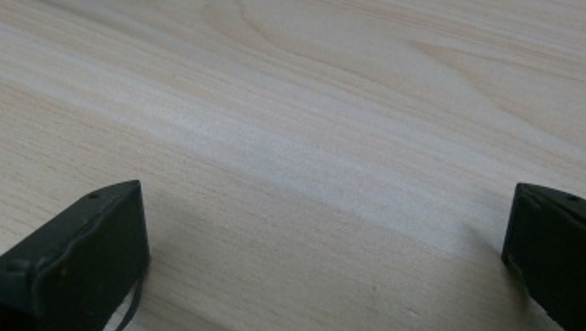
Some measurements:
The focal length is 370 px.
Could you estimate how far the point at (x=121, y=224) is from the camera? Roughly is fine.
Around 7 centimeters.
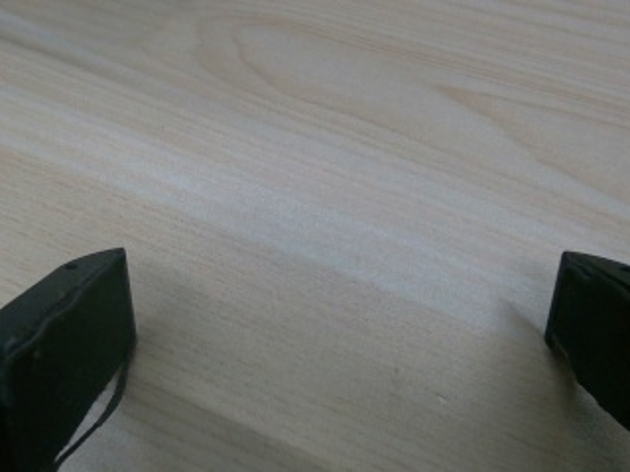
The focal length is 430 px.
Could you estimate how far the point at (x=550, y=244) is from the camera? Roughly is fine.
Around 11 centimeters.
